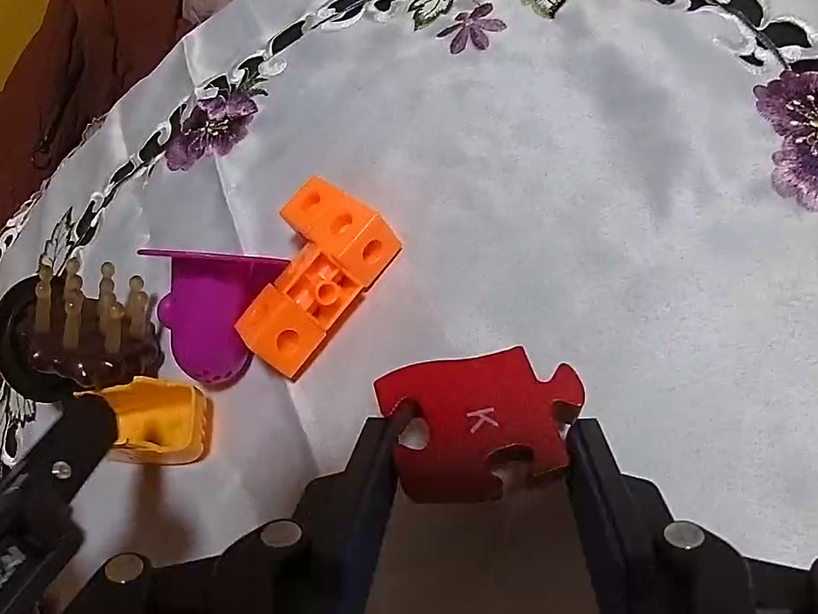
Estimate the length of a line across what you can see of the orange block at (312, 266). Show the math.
Physical size ≈ 5.8 cm
Edge pixels: (247, 347), (362, 204)
Size in pixels = √((362 − 247)² + (347 − 204)²) = 184 px
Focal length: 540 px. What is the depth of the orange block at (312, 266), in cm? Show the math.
Distance from the camera = focal length × physical size / size in pixels = 540 × 5.8 / 184 = 17.0 cm
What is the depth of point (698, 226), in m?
0.149
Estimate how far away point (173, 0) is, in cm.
42.3
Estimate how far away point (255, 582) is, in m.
0.064
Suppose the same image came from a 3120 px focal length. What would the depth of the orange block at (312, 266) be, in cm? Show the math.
Distance from the camera = focal length × physical size / size in pixels = 3120 × 5.8 / 184 = 98.3 cm
